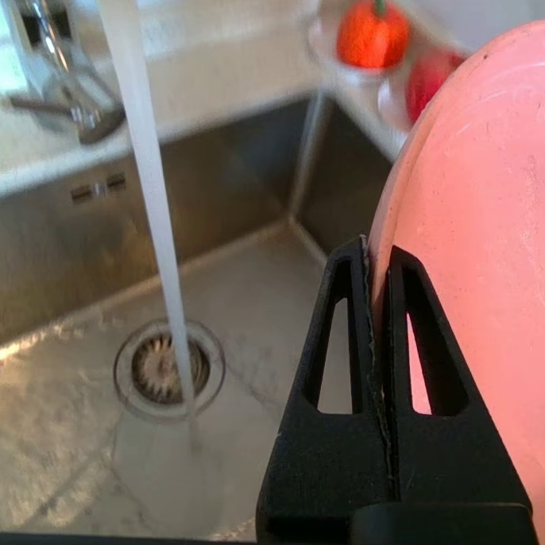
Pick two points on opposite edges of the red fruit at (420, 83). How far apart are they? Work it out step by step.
True size ≈ 6.9 cm
Edges: (406, 103), (447, 50)
Apparent size = √((447 − 406)² + (103 − 50)²) = 67 px
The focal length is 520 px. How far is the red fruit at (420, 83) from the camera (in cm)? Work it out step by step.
Distance = focal length × true size / apparent size = 520 × 6.9 / 67 = 53.6 cm
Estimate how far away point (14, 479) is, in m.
0.48
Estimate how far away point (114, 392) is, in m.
0.55
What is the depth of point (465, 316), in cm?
17.4
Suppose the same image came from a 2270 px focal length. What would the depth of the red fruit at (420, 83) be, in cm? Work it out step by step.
Distance = focal length × true size / apparent size = 2270 × 6.9 / 67 = 233.8 cm
